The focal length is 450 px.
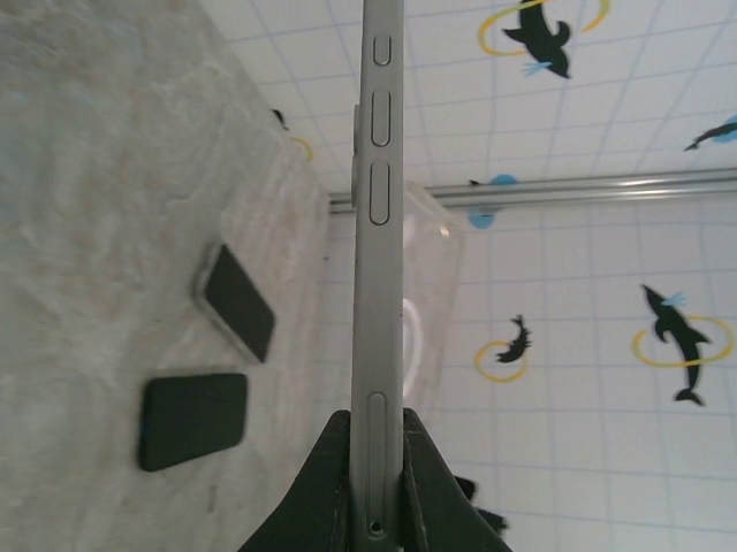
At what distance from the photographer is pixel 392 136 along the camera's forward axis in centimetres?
8.0

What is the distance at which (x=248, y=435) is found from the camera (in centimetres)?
51.7

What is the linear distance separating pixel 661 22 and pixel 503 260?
39.8 cm

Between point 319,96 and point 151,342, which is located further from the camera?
point 319,96

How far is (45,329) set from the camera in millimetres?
278

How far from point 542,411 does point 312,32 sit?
61.6 centimetres

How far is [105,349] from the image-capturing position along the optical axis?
0.323 m

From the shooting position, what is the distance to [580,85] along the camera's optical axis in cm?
55.4

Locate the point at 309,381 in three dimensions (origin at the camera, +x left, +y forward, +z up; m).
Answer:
(0.090, 0.702, -0.160)

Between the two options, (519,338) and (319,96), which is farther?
(519,338)

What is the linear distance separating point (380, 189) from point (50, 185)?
0.291 metres

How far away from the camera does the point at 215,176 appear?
463mm

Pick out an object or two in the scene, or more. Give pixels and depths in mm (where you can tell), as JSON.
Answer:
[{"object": "phone", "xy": [378, 230], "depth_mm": 78}, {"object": "white-rimmed slab", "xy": [236, 301], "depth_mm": 476}, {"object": "dark slab", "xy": [194, 420], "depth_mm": 406}, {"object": "clear case", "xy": [443, 276]}]

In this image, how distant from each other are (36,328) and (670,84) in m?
0.687

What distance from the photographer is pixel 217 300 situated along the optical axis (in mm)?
440

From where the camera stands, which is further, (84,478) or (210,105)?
(210,105)

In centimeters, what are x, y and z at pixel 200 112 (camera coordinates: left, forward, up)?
(16.3, 43.9, 16.3)

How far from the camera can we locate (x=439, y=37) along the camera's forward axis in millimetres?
496
